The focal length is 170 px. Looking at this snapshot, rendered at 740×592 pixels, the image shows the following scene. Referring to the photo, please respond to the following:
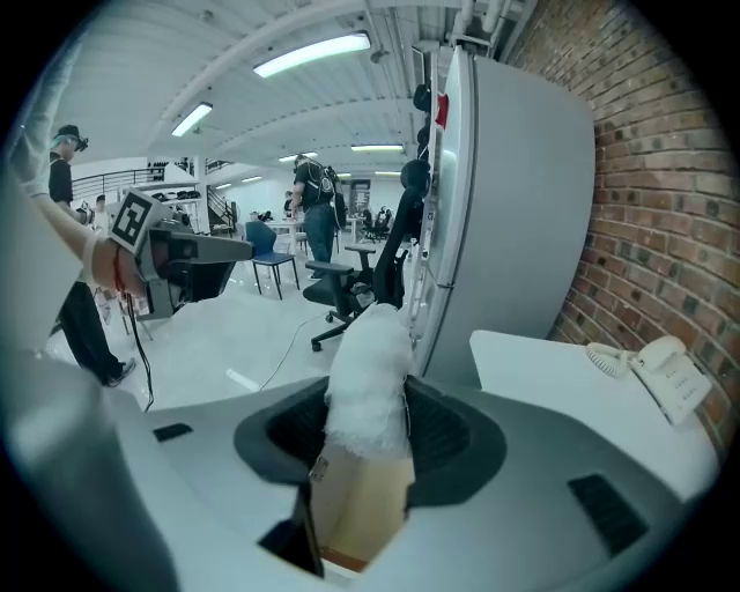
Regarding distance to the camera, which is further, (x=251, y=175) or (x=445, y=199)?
(x=251, y=175)

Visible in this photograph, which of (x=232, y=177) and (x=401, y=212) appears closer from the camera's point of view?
(x=401, y=212)

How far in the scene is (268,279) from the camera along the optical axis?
222.8 centimetres

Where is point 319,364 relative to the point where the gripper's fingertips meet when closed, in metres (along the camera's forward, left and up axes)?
(0.936, 0.312, -0.408)

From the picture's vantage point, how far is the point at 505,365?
18.0 centimetres

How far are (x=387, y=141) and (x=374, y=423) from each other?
4881 mm

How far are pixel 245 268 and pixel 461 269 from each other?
3198 mm

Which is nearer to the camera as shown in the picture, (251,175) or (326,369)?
(326,369)

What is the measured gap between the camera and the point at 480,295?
0.539 metres

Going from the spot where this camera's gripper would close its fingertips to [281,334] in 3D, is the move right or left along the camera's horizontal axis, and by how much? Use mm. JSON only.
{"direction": "left", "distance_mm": 682}

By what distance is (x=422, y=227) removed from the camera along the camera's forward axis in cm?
96.2

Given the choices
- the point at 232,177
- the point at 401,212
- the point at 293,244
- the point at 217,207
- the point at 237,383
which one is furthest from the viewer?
the point at 232,177

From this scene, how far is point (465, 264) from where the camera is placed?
513mm

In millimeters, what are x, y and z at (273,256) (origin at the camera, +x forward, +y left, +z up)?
(1770, 1067, 407)

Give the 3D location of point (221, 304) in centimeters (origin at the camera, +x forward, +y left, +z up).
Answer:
(155.9, 161.4, -13.0)

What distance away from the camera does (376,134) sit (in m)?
3.028

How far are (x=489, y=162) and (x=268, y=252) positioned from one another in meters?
2.126

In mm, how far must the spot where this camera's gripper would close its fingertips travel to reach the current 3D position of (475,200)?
559

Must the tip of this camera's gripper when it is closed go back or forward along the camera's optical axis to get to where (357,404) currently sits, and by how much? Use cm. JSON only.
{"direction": "back", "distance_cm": 2.5}

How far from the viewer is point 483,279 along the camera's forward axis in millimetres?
514

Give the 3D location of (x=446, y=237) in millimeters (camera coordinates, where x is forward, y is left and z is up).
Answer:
(505, -242, 173)

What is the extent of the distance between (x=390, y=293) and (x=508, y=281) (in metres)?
0.549

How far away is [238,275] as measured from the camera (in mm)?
2314

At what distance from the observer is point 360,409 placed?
0.080 meters

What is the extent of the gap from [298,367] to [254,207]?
18.722ft

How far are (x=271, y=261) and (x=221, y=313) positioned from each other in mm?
732

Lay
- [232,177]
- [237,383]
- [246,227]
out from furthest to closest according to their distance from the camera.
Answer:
[232,177], [246,227], [237,383]
